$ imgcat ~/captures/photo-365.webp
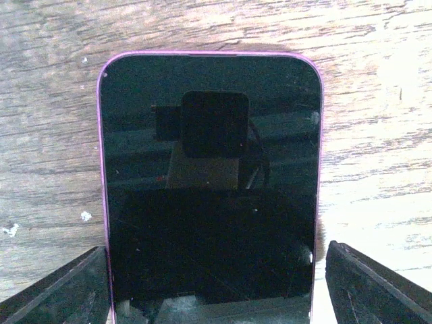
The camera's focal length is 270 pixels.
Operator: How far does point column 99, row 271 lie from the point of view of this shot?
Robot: 0.082 metres
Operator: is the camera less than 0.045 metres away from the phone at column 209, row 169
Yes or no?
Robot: No
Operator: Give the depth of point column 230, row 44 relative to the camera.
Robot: 0.087 metres
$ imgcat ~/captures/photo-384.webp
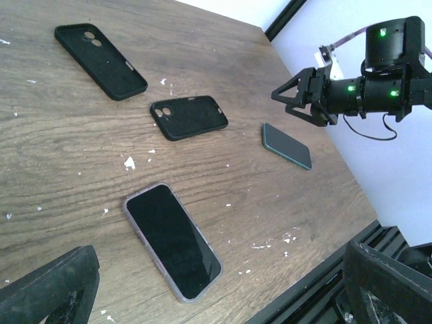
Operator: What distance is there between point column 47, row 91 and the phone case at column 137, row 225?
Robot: 0.220 metres
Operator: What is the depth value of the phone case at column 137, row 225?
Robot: 0.324 metres
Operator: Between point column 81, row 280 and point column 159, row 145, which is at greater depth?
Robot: Point column 159, row 145
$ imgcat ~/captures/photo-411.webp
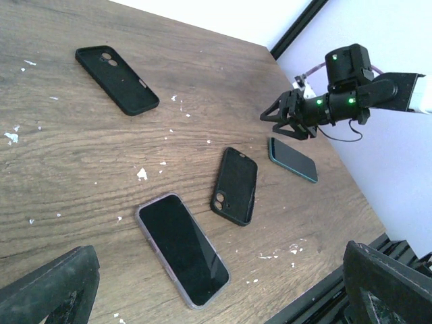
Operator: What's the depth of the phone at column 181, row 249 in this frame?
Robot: 0.350 metres
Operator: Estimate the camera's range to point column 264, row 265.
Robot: 0.421 metres
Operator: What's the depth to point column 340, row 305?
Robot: 0.460 metres
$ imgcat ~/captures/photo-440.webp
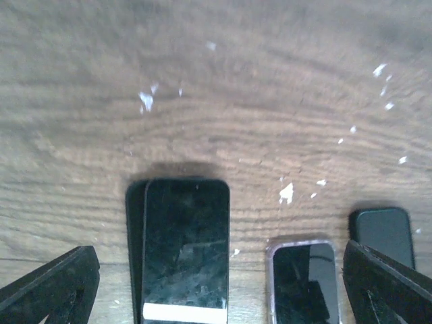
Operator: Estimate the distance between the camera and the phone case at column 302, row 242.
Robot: 0.257 metres
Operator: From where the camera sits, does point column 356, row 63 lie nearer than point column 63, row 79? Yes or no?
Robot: No
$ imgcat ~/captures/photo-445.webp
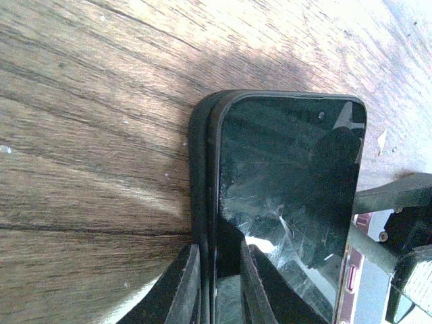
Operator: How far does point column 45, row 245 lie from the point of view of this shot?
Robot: 0.071 metres
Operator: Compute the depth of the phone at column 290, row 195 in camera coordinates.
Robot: 0.099 metres
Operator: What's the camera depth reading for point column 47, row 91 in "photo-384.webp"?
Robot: 0.354 metres
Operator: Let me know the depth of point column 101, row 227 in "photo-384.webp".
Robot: 0.308 metres
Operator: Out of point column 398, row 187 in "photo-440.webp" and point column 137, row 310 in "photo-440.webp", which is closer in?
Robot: Point column 137, row 310 in "photo-440.webp"
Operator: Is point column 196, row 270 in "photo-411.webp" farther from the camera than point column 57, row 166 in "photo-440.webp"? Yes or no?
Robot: Yes
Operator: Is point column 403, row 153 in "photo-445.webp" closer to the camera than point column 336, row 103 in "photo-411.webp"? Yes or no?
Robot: Yes
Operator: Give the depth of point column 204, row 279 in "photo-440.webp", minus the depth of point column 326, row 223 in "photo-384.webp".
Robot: -0.338 metres
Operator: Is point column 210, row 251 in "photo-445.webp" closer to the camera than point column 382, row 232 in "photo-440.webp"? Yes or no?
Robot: Yes
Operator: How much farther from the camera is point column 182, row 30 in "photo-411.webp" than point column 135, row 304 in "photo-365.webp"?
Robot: 0.598 metres
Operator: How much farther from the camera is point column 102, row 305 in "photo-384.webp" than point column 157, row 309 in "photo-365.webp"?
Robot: 0.179 metres
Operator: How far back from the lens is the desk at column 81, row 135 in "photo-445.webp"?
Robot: 0.072 metres
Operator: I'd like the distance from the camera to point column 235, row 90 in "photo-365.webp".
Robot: 0.083 metres
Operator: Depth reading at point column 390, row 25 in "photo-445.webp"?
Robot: 0.181 metres
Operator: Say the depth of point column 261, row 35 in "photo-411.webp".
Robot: 0.893 metres
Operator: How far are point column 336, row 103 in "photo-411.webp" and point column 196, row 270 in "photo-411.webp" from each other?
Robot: 0.376 metres
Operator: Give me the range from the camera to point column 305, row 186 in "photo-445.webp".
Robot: 0.102 metres
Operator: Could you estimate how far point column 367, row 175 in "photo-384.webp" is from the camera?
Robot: 0.763 metres
